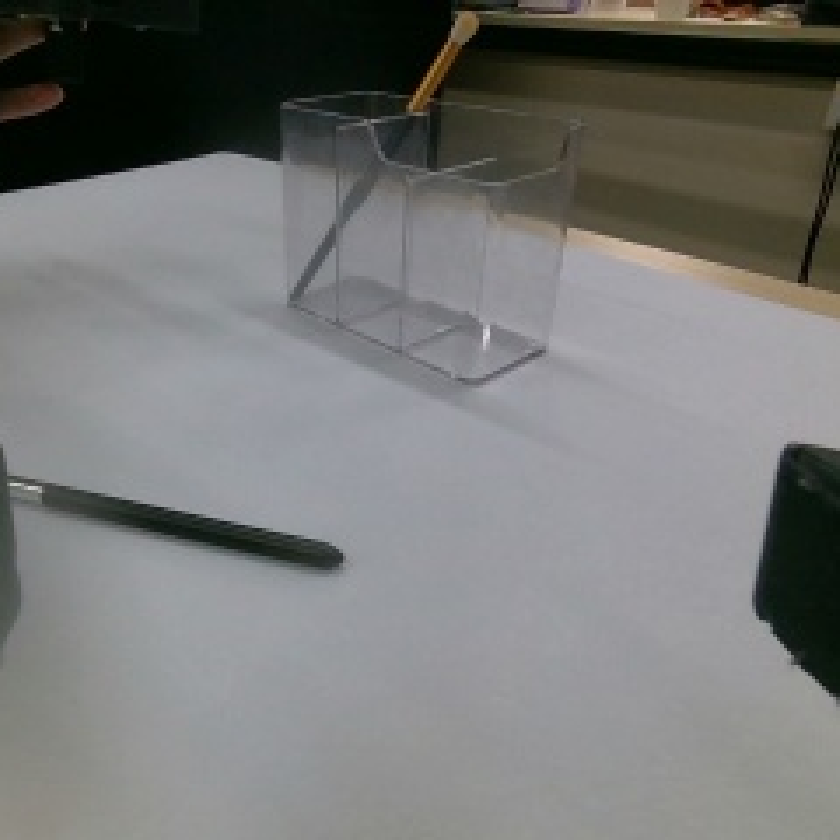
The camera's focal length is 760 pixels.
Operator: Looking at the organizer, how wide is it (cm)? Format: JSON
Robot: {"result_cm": 13.5}
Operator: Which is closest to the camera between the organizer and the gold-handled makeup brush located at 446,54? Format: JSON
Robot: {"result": "organizer"}
